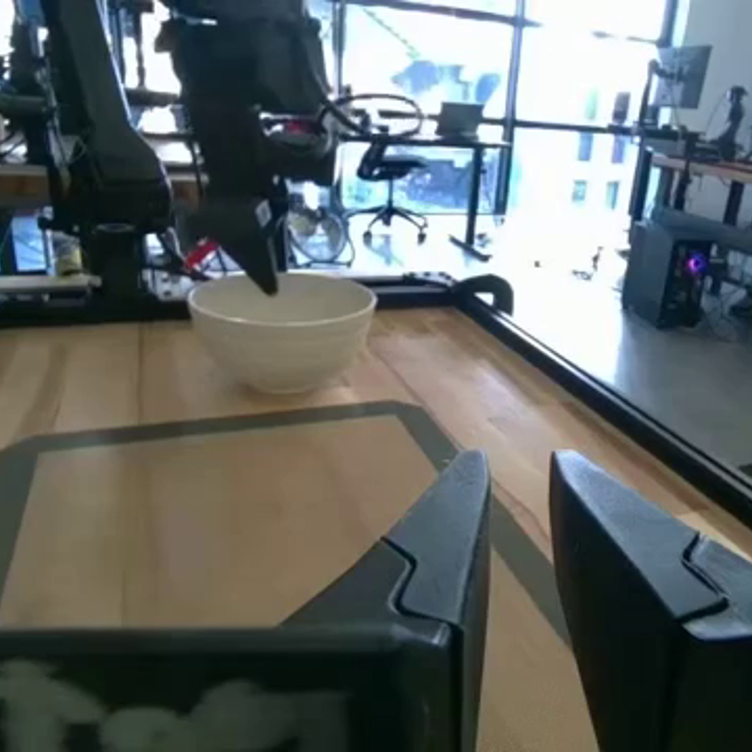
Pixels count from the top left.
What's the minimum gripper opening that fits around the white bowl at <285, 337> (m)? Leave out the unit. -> 0.129
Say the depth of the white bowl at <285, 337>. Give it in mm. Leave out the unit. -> 509
